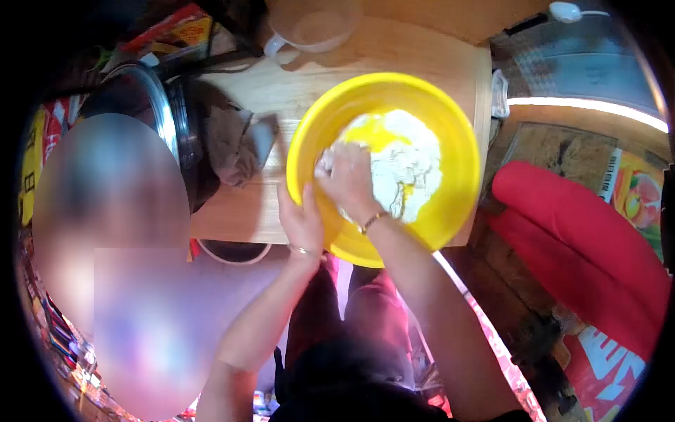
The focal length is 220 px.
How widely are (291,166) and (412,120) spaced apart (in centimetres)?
24.8

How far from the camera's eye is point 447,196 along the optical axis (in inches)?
14.34

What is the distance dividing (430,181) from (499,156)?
1.237 ft

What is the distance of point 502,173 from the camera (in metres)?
0.384

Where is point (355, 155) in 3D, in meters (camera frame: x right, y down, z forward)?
(0.010, -0.107, 0.352)

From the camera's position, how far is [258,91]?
330mm

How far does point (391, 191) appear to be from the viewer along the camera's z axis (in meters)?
0.383

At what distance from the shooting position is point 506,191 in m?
0.372

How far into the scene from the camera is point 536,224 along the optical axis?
28.7 centimetres

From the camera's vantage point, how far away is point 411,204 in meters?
0.428

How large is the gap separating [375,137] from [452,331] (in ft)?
1.132

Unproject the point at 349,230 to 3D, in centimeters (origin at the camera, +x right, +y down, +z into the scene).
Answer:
(0.1, 1.8, 37.0)

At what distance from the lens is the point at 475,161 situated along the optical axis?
0.301 metres

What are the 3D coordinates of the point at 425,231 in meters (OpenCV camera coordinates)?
(0.142, 0.021, 0.389)

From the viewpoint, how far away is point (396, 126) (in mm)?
375
